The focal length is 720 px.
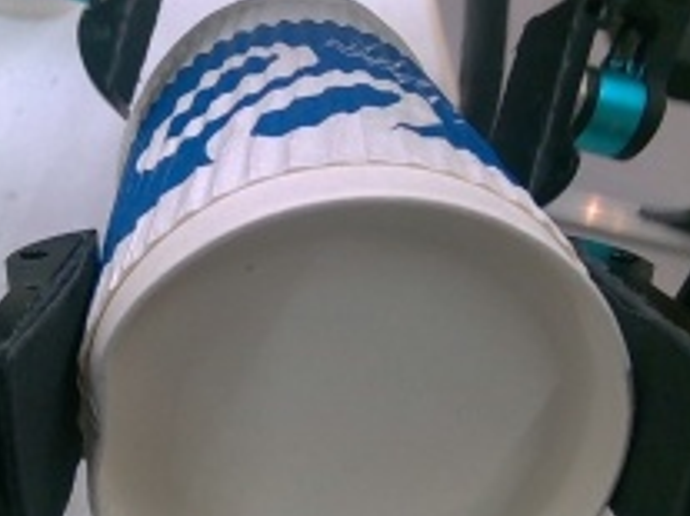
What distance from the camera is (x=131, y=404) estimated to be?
3.03 inches

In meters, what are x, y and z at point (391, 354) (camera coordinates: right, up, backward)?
(0.005, -0.010, -0.078)

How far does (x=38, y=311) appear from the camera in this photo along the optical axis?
0.078m

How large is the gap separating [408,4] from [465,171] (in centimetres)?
41.6

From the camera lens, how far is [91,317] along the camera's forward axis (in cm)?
8.0

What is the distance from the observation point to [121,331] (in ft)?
0.239

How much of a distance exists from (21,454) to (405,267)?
1.74 inches

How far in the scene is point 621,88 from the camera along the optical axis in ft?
0.452

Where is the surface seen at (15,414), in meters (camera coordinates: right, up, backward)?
(-0.034, -0.016, -0.070)

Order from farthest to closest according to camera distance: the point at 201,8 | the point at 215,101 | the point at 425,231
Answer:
the point at 201,8, the point at 215,101, the point at 425,231

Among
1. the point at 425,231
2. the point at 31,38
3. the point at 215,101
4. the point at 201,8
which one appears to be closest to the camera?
the point at 425,231

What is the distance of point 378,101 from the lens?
0.088 m

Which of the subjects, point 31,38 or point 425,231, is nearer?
point 425,231

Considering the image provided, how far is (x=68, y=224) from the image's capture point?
0.879 feet

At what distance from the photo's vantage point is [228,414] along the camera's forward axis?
78 mm

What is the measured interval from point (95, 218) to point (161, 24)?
0.505ft

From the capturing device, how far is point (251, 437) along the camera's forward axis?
0.080m

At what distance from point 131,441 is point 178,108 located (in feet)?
0.158

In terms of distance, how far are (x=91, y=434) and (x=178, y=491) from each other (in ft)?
0.039

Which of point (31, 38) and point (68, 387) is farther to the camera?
point (31, 38)

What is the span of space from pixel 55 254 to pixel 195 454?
1.36 inches

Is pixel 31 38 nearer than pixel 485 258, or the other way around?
pixel 485 258

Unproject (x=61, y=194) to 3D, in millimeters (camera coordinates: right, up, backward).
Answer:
(-113, 25, -277)
